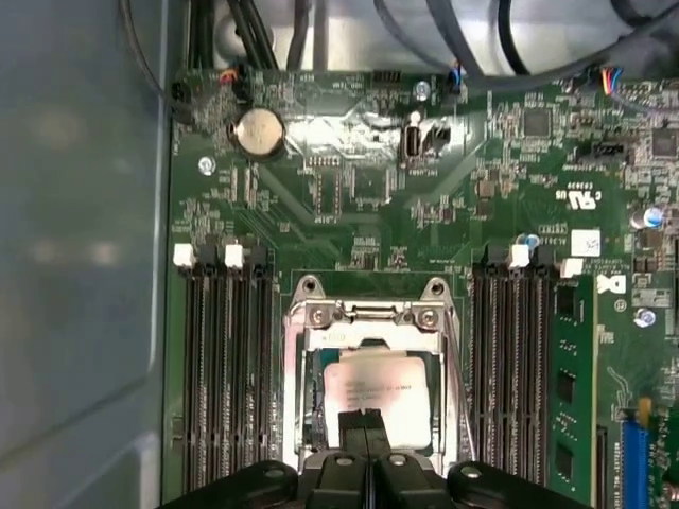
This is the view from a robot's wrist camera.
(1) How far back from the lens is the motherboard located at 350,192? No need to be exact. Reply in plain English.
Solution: From the lens, the motherboard located at 350,192 is about 19 cm away.
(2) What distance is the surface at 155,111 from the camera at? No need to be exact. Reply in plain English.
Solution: The picture puts the surface at 155,111 at a depth of 17 cm.
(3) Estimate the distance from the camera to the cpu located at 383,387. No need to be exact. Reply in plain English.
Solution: The cpu located at 383,387 lies at roughly 17 cm from the camera.
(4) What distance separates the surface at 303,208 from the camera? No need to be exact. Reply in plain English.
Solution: Measured from the camera, the surface at 303,208 is 19 cm away.
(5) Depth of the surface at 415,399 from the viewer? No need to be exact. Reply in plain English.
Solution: Relative to the camera, the surface at 415,399 sits at a depth of 17 cm.
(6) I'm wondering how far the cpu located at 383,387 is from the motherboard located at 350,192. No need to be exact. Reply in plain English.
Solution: The actual distance between the motherboard located at 350,192 and the cpu located at 383,387 is close to 8 cm.
